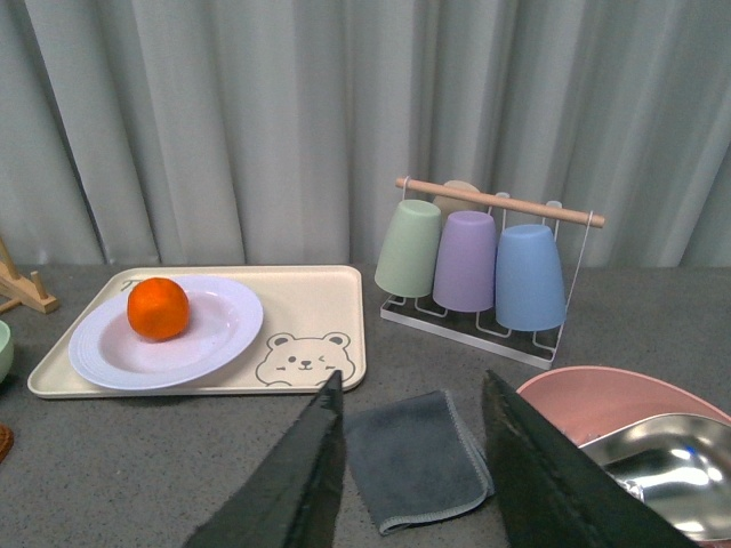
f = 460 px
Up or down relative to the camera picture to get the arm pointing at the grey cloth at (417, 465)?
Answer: down
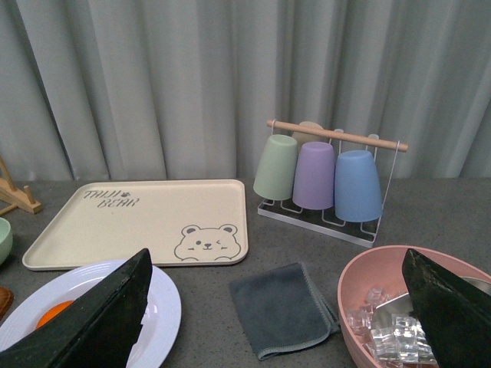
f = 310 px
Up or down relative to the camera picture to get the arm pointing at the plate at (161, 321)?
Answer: down
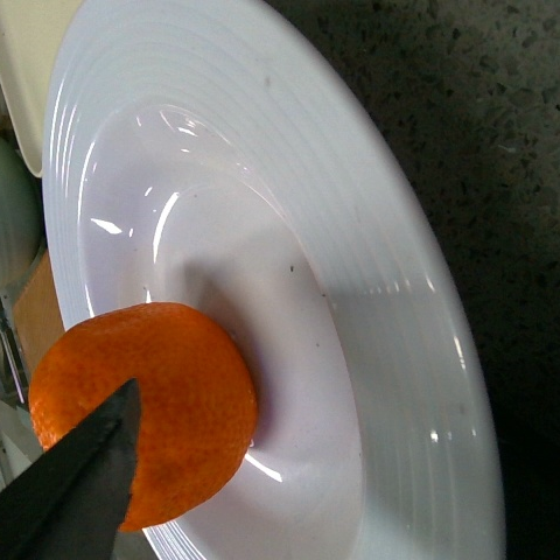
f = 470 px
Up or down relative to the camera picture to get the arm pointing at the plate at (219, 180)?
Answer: up
